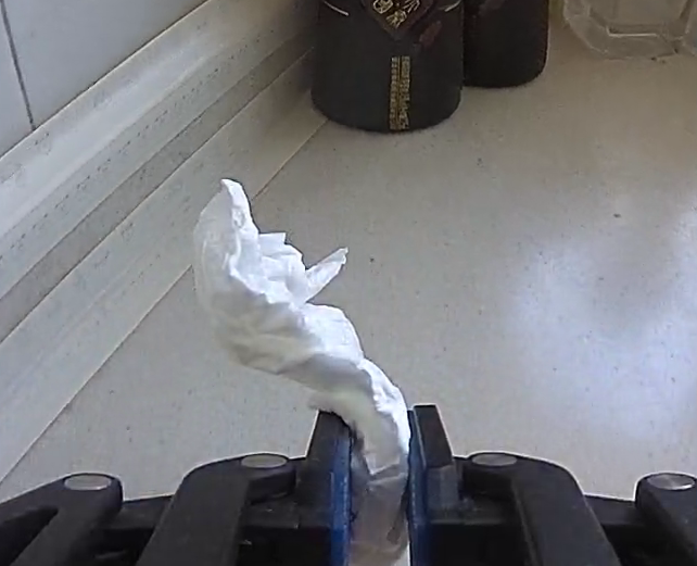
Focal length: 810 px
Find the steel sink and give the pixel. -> not in view
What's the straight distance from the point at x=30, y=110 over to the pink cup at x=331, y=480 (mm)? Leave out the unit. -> pink cup not found
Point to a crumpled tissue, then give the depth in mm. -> x=289, y=304, 122 millimetres
